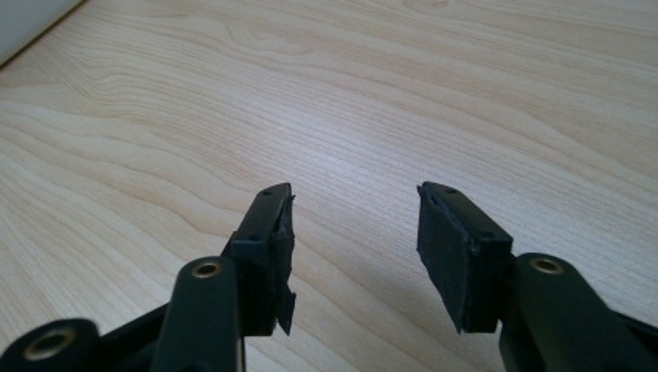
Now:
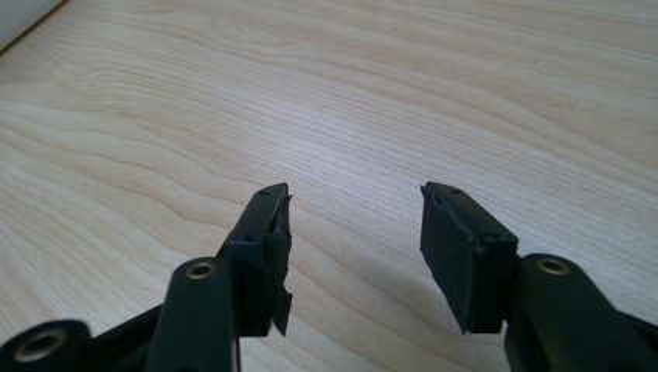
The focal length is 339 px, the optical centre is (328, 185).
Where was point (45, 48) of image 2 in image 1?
[61, 51]
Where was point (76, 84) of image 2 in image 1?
[91, 88]
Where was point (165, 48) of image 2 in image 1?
[180, 54]
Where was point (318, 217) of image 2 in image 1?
[336, 234]
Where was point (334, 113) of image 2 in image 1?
[352, 126]
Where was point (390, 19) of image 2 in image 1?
[410, 29]
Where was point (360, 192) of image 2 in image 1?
[379, 210]
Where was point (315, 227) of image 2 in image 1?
[333, 244]
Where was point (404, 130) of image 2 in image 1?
[424, 146]
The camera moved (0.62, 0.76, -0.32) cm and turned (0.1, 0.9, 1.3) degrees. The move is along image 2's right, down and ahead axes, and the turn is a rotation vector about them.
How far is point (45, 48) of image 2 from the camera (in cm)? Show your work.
Match in image 1: (61, 51)
Lens distortion: small
Without the rotation = (61, 51) rotated by (-0.1, -0.9, -1.3) degrees = (49, 56)
Shift in y = 56 - 48 = 8 px, too small to triangulate
Depth ≈ 27.5 cm
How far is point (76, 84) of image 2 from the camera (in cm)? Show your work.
Match in image 1: (91, 88)
Lens distortion: small
Without the rotation = (91, 88) rotated by (-0.1, -0.9, -1.3) degrees = (81, 93)
Shift in y = 93 - 84 = 9 px, too small to triangulate
Depth ≈ 24.4 cm
